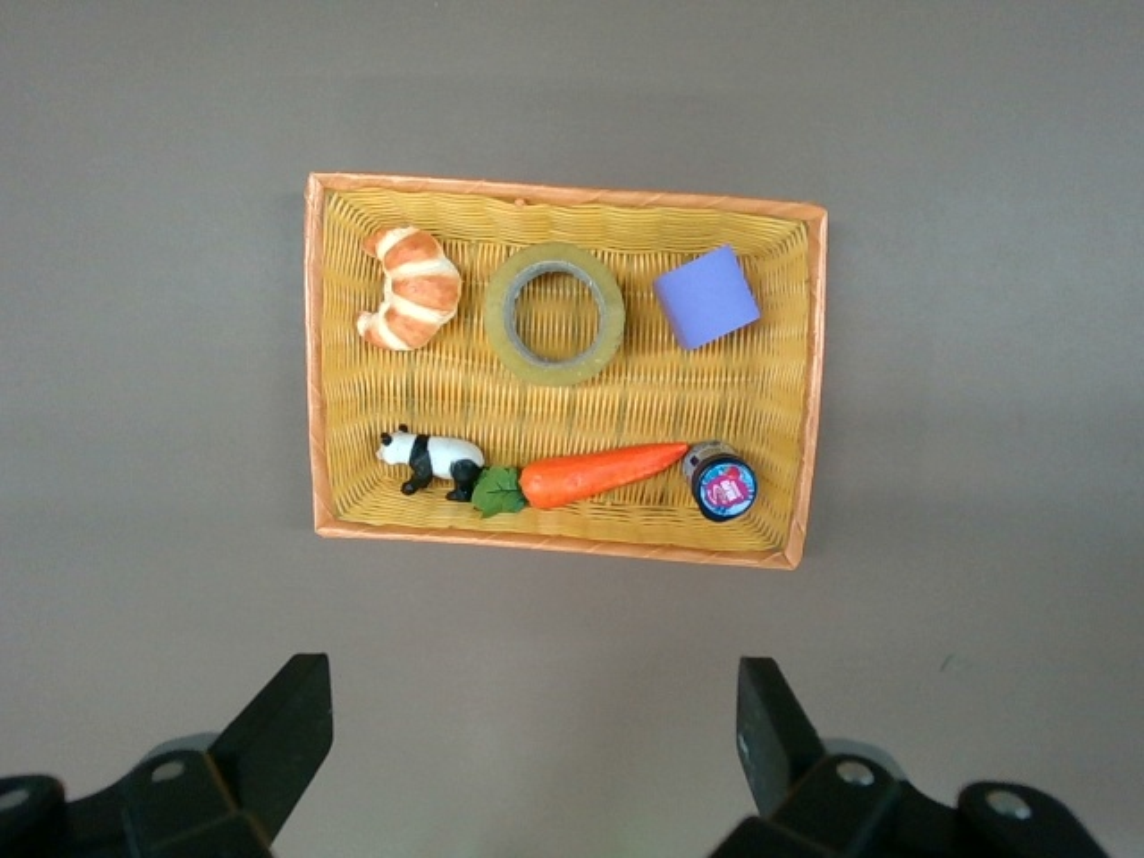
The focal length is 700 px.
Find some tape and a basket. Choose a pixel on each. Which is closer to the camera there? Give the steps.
Tape: pixel (555, 258), depth ≈ 53.5 cm
Basket: pixel (744, 392), depth ≈ 58.9 cm
Comparison: 53.5 < 58.9
Closer: tape
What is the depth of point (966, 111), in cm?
55.9
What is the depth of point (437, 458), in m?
0.58
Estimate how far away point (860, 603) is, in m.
0.62
